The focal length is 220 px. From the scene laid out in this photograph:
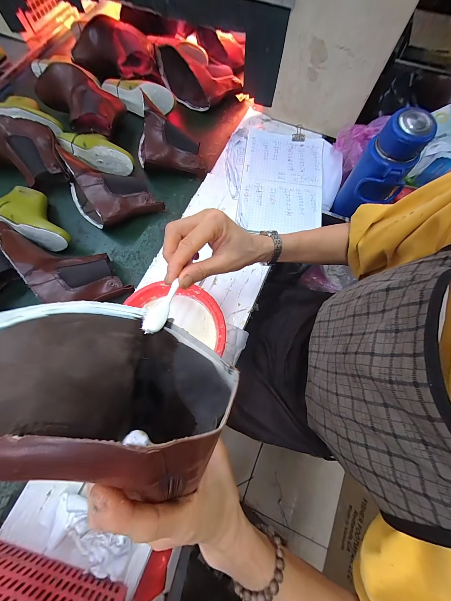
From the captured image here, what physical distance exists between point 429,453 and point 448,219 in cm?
20.3

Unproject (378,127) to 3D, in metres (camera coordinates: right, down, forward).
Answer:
(0.348, -0.394, 0.507)

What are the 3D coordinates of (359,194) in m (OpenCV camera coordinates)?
(0.290, -0.230, 0.483)

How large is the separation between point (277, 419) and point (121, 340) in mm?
370

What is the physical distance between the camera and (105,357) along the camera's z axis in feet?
0.62

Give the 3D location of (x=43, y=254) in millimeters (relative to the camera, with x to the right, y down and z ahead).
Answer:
(-383, -98, 469)

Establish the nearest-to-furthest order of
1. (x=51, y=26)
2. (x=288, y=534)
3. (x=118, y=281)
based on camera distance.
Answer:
(x=118, y=281), (x=51, y=26), (x=288, y=534)

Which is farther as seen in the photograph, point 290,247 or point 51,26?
point 51,26

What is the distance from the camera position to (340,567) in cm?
84.2

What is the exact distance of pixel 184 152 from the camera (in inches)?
22.69

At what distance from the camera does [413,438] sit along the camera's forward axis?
16.3cm

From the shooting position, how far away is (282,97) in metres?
0.59

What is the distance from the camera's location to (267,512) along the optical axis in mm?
972

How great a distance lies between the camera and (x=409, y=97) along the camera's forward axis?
74.7 cm

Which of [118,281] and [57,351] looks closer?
[57,351]

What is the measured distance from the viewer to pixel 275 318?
1.692 ft

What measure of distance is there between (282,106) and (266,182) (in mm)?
236

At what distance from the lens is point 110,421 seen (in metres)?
0.18

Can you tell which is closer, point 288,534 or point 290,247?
point 290,247

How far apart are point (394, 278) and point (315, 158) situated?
522 mm

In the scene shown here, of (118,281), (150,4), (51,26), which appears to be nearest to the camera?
(118,281)

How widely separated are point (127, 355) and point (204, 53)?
94.6 cm

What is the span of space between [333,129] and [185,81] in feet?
1.52
